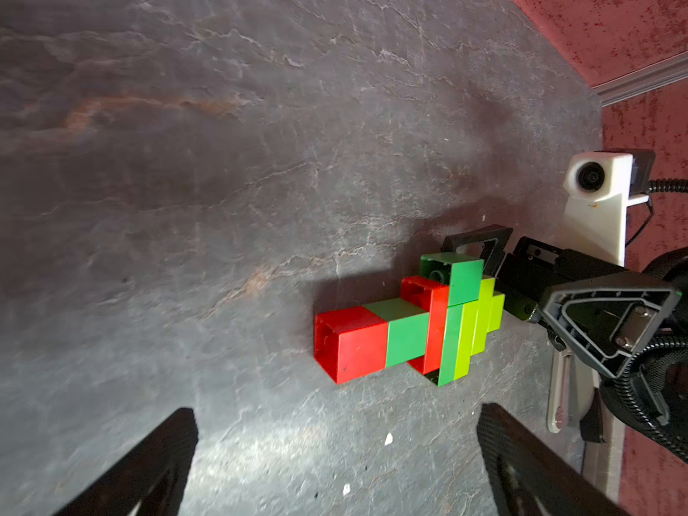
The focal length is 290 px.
Question: Which of the spot at x=631, y=394 and the spot at x=538, y=62 is at the greater distance from the camera?
Answer: spot at x=538, y=62

Question: How far into the scene is the spot at x=639, y=121, counting from the camera (millimetres)? A rough figure will do. Number only.
Answer: 598

Question: Estimate depth: the spot at x=678, y=277. In millimetres, please. A rough figure will do. Number only.
Answer: 237

